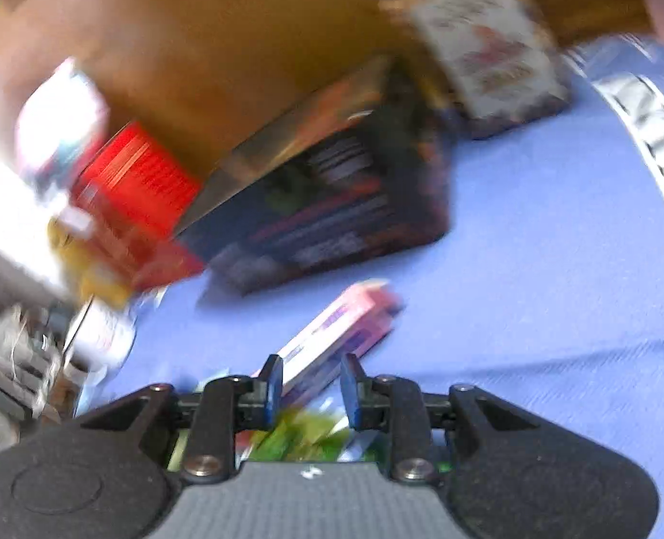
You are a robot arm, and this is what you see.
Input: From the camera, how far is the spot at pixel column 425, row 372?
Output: 14.2 cm
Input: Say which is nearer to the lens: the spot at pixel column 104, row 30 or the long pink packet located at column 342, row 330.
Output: The long pink packet located at column 342, row 330
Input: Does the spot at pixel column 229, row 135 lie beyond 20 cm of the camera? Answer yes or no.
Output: Yes
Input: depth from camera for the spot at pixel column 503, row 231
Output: 15.9 cm
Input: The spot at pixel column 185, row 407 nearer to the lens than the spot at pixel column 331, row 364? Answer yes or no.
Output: Yes
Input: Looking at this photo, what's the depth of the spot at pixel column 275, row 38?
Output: 27.6 cm
